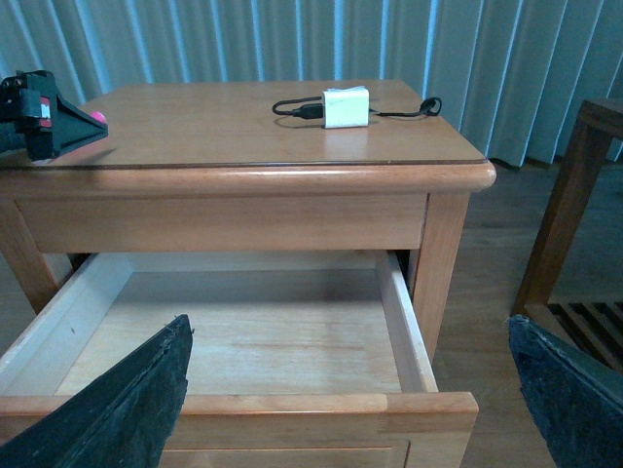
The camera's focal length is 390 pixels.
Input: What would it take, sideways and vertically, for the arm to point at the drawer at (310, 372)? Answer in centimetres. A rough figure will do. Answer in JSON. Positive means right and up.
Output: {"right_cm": -1, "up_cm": -24}
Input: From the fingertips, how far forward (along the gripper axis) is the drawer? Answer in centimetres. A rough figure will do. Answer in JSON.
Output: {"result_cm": 19}
